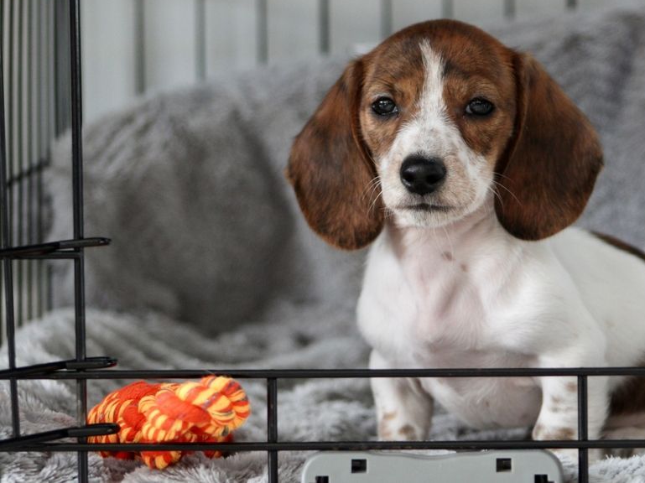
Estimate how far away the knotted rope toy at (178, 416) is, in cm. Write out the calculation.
Endpoints: (87, 423), (250, 408)
Actual size ≈ 7.8 cm
Apparent size = sqrt((250 - 87)^2 + (423 - 408)^2) = 164 px
Focal length ≈ 2430 px
Depth = focal length * actual size / apparent size = 2430 * 7.8 / 164 = 115.6 cm
